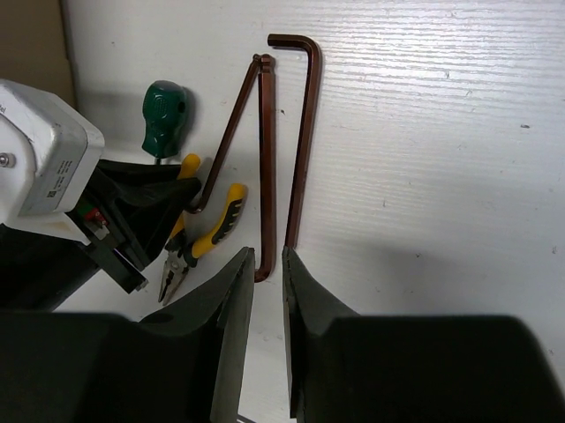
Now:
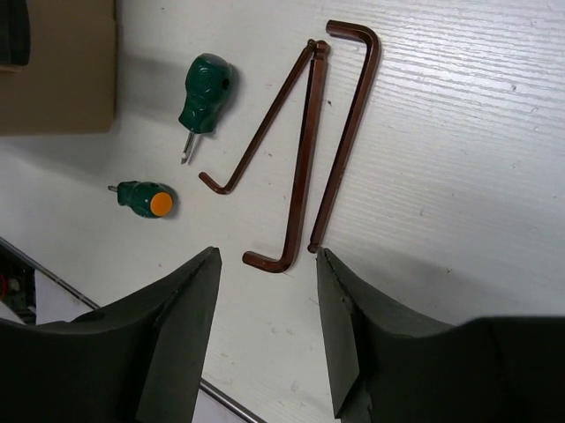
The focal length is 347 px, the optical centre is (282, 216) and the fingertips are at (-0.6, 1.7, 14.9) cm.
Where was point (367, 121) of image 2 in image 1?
[320, 124]
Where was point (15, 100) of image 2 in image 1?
out of view
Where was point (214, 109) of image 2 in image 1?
[175, 133]
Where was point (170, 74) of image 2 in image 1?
[128, 104]
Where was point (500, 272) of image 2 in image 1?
[466, 250]
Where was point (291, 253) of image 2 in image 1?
[269, 260]
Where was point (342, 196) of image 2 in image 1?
[309, 198]
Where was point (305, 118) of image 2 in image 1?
[261, 131]
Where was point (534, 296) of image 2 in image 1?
[499, 267]
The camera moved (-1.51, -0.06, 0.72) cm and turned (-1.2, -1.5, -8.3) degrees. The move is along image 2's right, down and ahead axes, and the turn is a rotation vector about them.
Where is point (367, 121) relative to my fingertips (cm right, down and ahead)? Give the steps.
Same point in image 1: (320, 124)
Lens distortion: small
With the camera's turn undone = (320, 124) rotated by (1.2, 1.5, 8.3) degrees = (343, 123)
Shift in x = 343 - 367 = -24 px
Pixels from centre = 343 - 282 = 61 px
Depth = (focal length * move right - pixels from centre * move ahead) / shift = (347 * (-1.51) - 61 * 0.72) / (-24) = (-523.97 - 43.92) / (-24) = -567.89 / (-24) = 23.7 cm
Right of the camera = (x - centre x) * depth / focal length = (367 - 282) * 23.7 / 347 = 5.8 cm
Down from the camera = (y - centre y) * depth / focal length = (121 - 216) * 23.7 / 347 = -6.5 cm
From the fingertips = (right, down, depth) - fingertips = (5.8, -6.5, 23.7) - (-0.6, 1.7, 14.9) = (6.4, -8.2, 8.8) cm
If I closed now, would that point be between the fingertips? no
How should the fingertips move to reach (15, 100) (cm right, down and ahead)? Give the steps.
Same point in image 1: out of view, so can't triangulate
Estimated depth ~ 26.2 cm
Right of the camera ~ -20.5 cm
Down from the camera ~ -8.9 cm
From the fingertips = (right, down, depth) - fingertips = (-20.5, -8.9, 26.2) - (-0.6, 1.7, 14.9) = (-19.9, -10.6, 11.3) cm
If I closed now, would that point be between the fingertips? no
